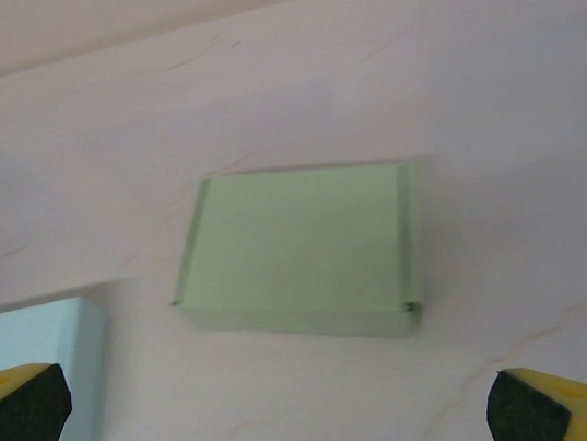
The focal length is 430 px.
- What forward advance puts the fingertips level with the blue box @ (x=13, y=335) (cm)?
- 16.5 centimeters or so.
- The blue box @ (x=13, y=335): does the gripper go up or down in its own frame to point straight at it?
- You'd move down.
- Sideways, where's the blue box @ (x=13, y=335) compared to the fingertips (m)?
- Just about 0.184 meters to the left.
